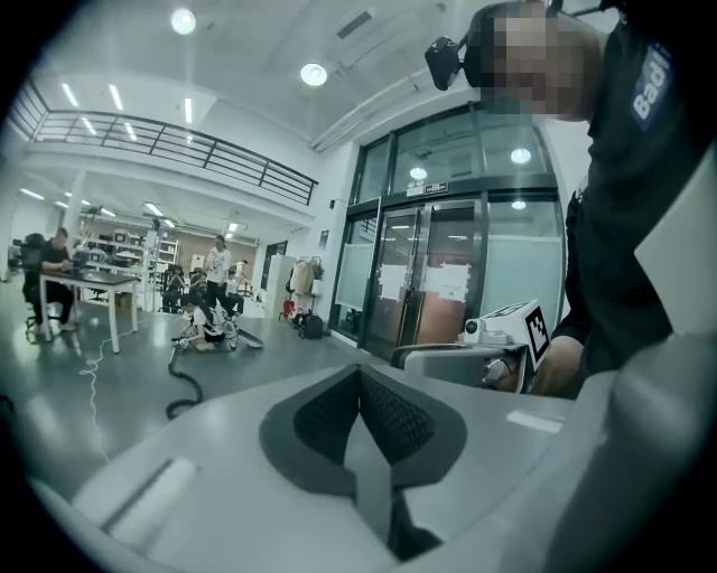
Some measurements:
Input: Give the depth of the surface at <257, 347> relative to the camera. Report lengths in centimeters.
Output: Approximately 205.3 cm.
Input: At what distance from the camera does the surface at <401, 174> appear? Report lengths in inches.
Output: Approximately 108.1 in.
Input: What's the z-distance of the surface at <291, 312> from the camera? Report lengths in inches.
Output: Approximately 132.2 in.
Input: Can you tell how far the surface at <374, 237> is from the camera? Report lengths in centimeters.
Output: Approximately 275.7 cm.
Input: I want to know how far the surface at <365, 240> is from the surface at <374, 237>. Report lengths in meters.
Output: Approximately 0.345 m.
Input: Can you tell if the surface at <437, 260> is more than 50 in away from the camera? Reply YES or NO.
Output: YES.
